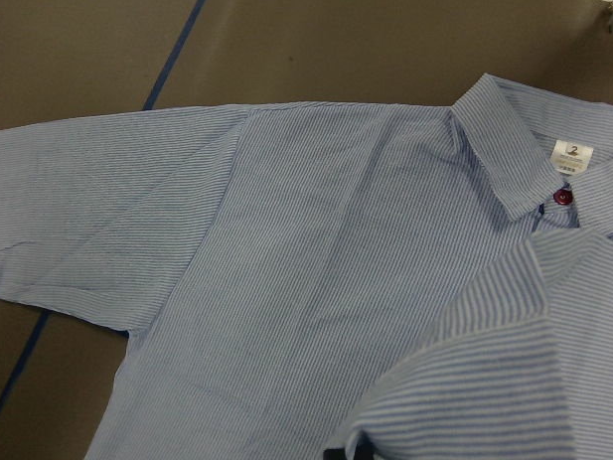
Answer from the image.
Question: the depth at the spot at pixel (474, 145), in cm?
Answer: The spot at pixel (474, 145) sits about 35.0 centimetres away.

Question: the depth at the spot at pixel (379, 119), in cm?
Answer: The spot at pixel (379, 119) sits about 38.6 centimetres away.

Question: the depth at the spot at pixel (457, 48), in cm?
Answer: The spot at pixel (457, 48) sits about 38.8 centimetres away.

